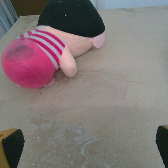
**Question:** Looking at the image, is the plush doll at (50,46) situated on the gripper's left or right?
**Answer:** Left.

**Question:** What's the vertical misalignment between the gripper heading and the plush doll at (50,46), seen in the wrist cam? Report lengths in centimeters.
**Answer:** 3.5 centimetres up.

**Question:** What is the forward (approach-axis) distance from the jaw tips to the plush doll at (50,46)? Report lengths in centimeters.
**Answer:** 12.4 centimetres.

